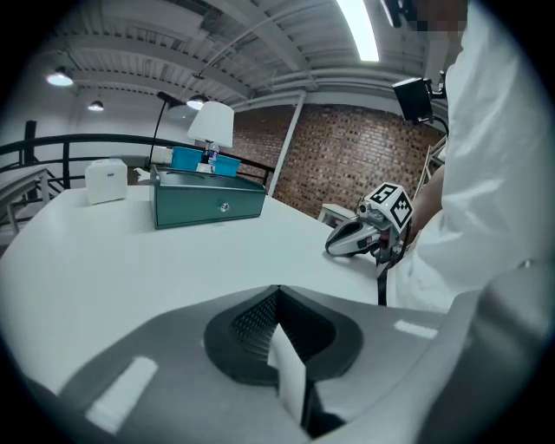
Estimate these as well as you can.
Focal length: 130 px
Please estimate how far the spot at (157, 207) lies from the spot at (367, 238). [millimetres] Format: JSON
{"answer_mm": 401}
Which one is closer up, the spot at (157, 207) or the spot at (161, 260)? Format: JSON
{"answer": "spot at (161, 260)"}
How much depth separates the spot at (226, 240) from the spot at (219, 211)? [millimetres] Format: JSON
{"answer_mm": 37}
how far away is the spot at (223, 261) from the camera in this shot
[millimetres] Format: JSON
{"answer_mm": 179}
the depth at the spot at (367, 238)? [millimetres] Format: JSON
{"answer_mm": 250}
